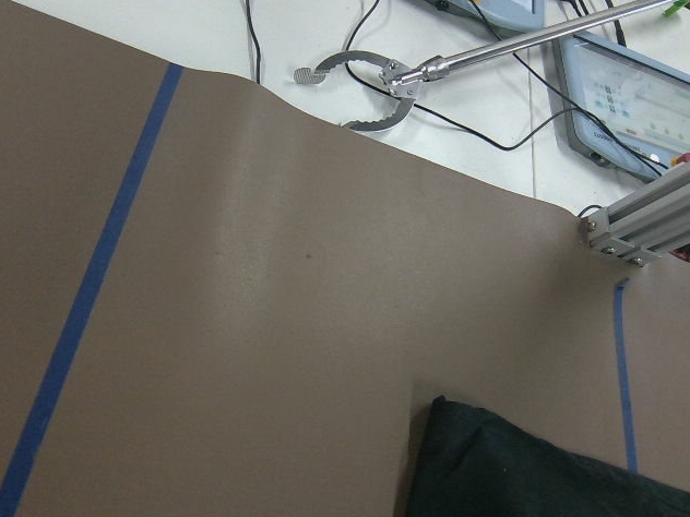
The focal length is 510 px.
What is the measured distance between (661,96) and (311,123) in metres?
0.636

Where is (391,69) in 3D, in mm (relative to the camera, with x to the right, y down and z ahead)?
(51, -209, 562)

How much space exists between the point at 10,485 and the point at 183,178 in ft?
0.631

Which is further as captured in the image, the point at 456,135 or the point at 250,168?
the point at 456,135

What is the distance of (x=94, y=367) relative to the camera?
27.1cm

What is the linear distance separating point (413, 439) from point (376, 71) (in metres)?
0.421

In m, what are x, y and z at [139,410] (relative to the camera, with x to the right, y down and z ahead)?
(-0.110, 0.081, 0.271)

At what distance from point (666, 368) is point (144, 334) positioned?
1.385 feet

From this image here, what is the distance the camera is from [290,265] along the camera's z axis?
337 millimetres

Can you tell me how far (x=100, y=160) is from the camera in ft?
1.030

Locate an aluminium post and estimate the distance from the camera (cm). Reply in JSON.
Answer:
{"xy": [641, 226], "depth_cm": 41.2}

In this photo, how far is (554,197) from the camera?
0.623 metres

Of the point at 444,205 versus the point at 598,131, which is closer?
the point at 444,205

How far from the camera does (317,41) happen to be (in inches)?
22.49

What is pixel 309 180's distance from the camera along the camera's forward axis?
36.8 cm

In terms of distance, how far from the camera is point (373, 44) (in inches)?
23.81

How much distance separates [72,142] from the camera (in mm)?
312
